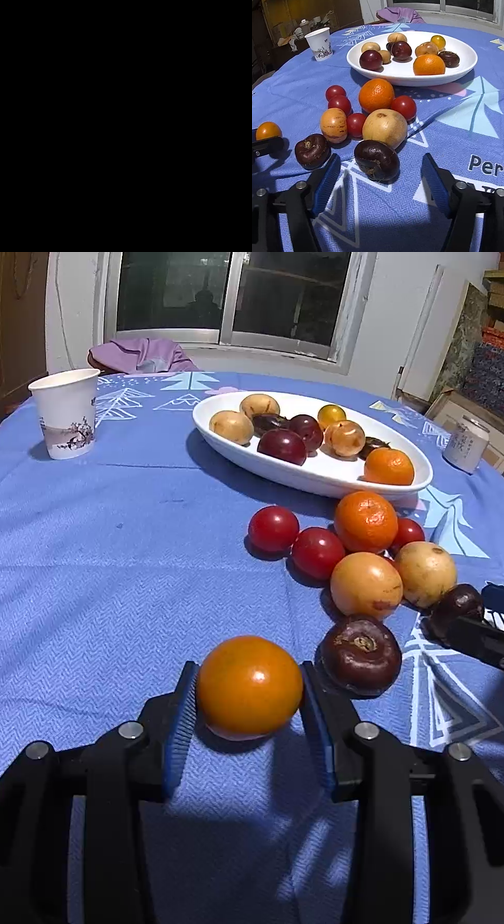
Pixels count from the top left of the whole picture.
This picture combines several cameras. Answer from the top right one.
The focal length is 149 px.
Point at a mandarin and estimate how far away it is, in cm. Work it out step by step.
Location: (376, 96)
Edges: (358, 99), (394, 90)
Span in pixels = √((394 - 358)² + (99 - 90)²) = 37 px
Real span ≈ 4.5 cm
Depth = focal length × real span / span in pixels = 149 × 4.5 / 37 = 18.1 cm
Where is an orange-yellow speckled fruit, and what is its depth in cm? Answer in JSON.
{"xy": [333, 125], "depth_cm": 14.4}
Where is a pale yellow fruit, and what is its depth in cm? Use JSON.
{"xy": [385, 128], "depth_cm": 13.1}
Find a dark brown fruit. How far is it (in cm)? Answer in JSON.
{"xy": [377, 163], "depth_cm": 11.1}
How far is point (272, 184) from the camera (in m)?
0.13
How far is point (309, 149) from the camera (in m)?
0.14
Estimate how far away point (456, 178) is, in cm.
11.9
